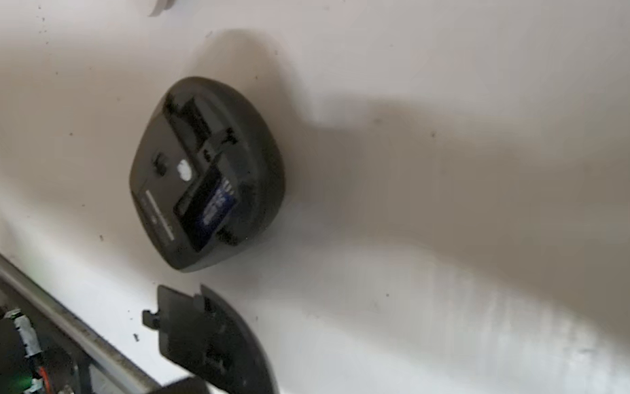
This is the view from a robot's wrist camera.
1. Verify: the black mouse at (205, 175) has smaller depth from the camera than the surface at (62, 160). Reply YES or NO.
YES
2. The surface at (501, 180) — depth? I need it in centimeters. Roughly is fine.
I'd say 12 cm.
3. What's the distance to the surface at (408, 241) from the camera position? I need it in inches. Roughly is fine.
That's 6 in.
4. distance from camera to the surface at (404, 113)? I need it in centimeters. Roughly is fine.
Around 13 cm.
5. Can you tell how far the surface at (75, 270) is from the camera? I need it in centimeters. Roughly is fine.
I'd estimate 28 cm.
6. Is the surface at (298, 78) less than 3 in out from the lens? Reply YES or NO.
NO
